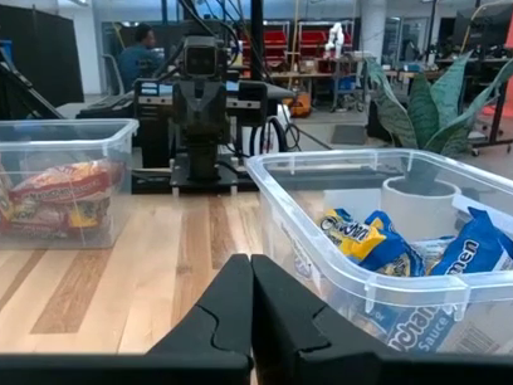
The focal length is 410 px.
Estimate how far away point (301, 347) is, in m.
0.062
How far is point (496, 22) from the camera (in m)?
4.404
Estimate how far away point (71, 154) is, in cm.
48.8
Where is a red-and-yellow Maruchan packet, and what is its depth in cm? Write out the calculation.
Position in the image: (83, 181)
Opposite edges: (17, 186), (120, 178)
Size in pixels = sqrt((120 - 17)**2 + (186 - 178)**2) = 103 px
Physical size ~ 12.7 cm
Distance from the camera = focal length * physical size / size in pixels = 410 * 12.7 / 103 = 50.6 cm
